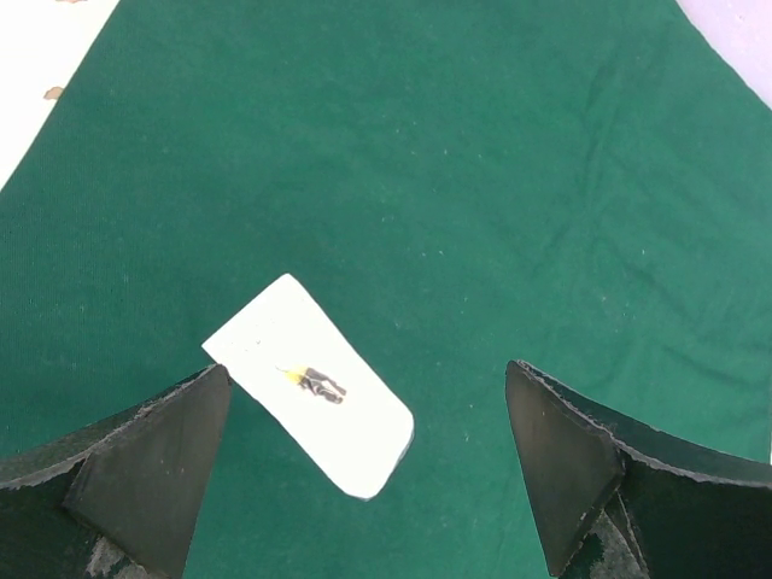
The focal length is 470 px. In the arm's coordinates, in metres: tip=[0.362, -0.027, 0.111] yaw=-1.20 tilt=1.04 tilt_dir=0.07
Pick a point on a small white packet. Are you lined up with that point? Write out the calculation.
Small white packet: at (282, 350)
Going straight down, the gripper lands at: (288, 365)
Offset right in the picture ~ -0.004 m
Offset up in the picture ~ 0.007 m
Picture right, in the arm's axes = (cos(yaw), sin(yaw)) = (cos(-1.20), sin(-1.20)) = (0.362, -0.932)
Picture up, in the arm's axes = (-sin(yaw), cos(yaw)) = (0.932, 0.362)
Move = offset right * picture right + offset up * picture up = -0.004 * (0.362, -0.932) + 0.007 * (0.932, 0.362) = (0.005, 0.006) m
Goal = tip + move = (0.362, -0.027) + (0.005, 0.006) = (0.367, -0.021) m
Distance to move = sqrt(0.005**2 + 0.006**2) = 0.008 m
Lined up (within 0.02 m)? 0.008 < 0.02, so yes
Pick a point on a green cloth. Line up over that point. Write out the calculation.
Green cloth: at (495, 181)
Going straight down, the gripper lands at: (288, 365)
Offset right in the picture ~ 0.133 m
Offset up in the picture ~ 0.118 m
Picture right, in the arm's axes = (cos(yaw), sin(yaw)) = (cos(-1.20), sin(-1.20)) = (0.362, -0.932)
Picture up, in the arm's axes = (-sin(yaw), cos(yaw)) = (0.932, 0.362)
Move = offset right * picture right + offset up * picture up = 0.133 * (0.362, -0.932) + 0.118 * (0.932, 0.362) = (0.158, -0.081) m
Goal = tip + move = (0.362, -0.027) + (0.158, -0.081) = (0.520, -0.108) m
Distance to move = sqrt(0.158**2 + (-0.081)**2) = 0.178 m
Lined up to begin with (within 0.02 m)? 0.178 >= 0.02, so no
